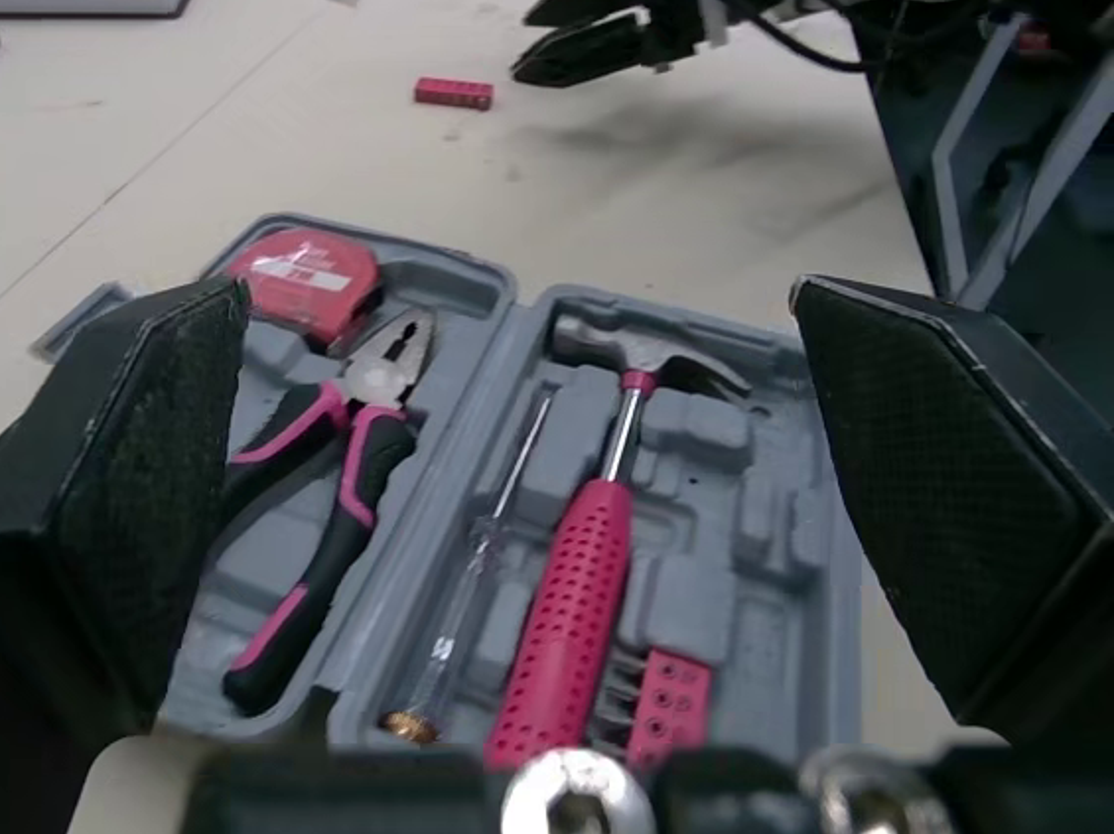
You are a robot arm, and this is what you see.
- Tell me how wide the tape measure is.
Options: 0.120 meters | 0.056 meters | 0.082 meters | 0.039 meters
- 0.056 meters
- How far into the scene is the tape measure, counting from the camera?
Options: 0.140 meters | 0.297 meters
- 0.297 meters
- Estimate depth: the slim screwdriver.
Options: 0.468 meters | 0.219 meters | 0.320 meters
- 0.219 meters
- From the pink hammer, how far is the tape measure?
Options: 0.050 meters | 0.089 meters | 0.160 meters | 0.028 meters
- 0.160 meters
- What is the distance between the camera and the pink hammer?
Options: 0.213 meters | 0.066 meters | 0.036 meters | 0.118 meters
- 0.213 meters
